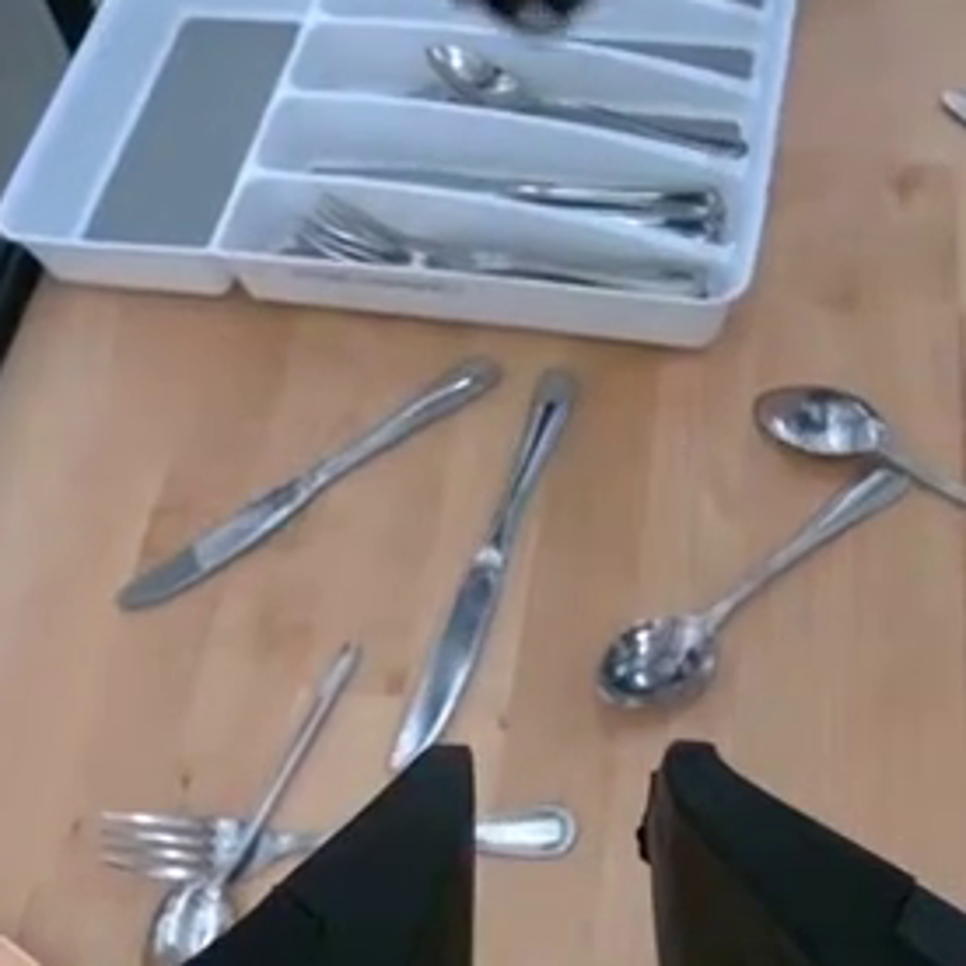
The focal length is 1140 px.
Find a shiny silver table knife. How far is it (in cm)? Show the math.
Location: (474, 372)
Edge pixels: (125, 607), (496, 363)
Span in pixels = sqrt((496 - 125)^2 + (607 - 363)^2) = 444 px
Real span ≈ 21.3 cm
Depth = focal length * real span / span in pixels = 1140 * 21.3 / 444 = 54.7 cm
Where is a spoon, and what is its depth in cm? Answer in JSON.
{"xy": [824, 421], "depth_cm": 51.8}
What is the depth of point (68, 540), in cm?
54.7
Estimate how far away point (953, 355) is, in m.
0.534
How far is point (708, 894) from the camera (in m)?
0.088
